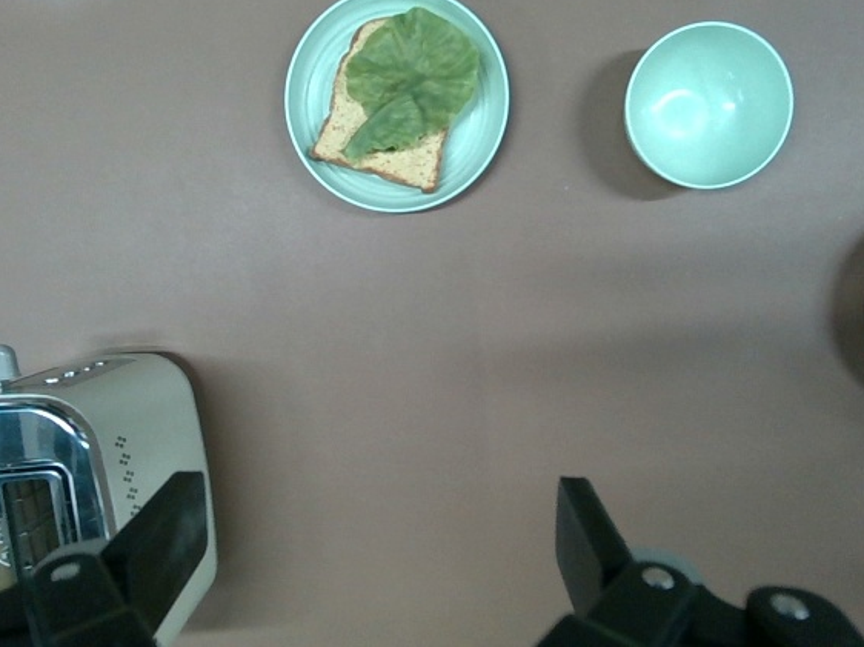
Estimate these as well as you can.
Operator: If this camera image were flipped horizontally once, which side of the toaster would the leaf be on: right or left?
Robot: left
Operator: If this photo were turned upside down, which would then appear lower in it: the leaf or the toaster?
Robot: the leaf
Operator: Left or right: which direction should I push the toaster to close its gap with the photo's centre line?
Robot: right
